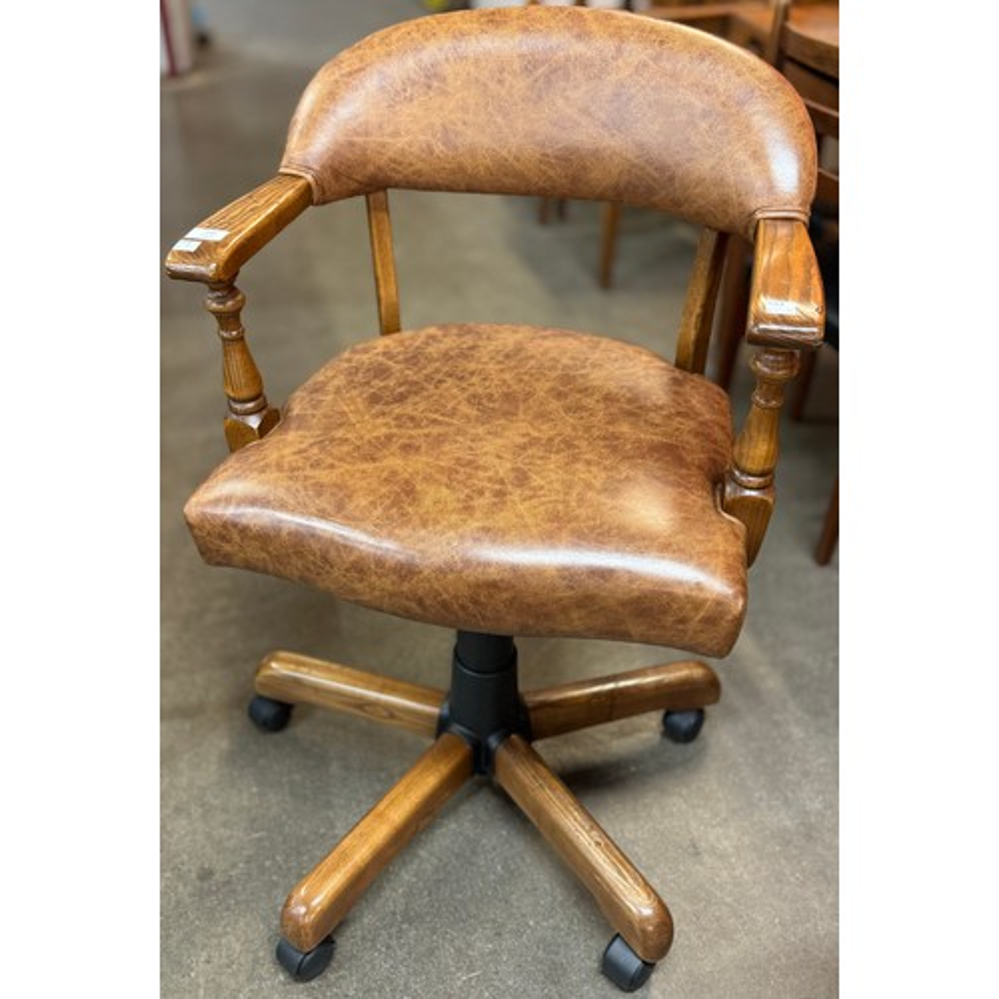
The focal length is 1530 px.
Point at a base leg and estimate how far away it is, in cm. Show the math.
Position in the image: (586, 850)
Endpoints: (502, 744), (666, 952)
Span in the image = sqrt((666 - 502)^2 + (952 - 744)^2) = 265 px
Real span: about 27.5 cm
Distance from the camera = focal length * real span / span in the image = 1530 * 27.5 / 265 = 158.8 cm
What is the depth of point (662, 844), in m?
1.733
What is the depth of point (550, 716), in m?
1.771
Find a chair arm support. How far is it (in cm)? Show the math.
Position in the image: (774, 364)
Endpoints: (750, 564), (794, 224)
Span in the image = sqrt((794 - 750)^2 + (564 - 224)^2) = 343 px
Real span: about 30.1 cm
Distance from the camera = focal length * real span / span in the image = 1530 * 30.1 / 343 = 134.3 cm
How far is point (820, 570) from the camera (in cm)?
215.2
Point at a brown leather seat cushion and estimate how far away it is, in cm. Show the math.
Position in the image: (498, 488)
Endpoints: (218, 468), (742, 528)
Span in the image = sqrt((742 - 218)^2 + (528 - 468)^2) = 527 px
Real span: about 49.1 cm
Distance from the camera = focal length * real span / span in the image = 1530 * 49.1 / 527 = 142.5 cm
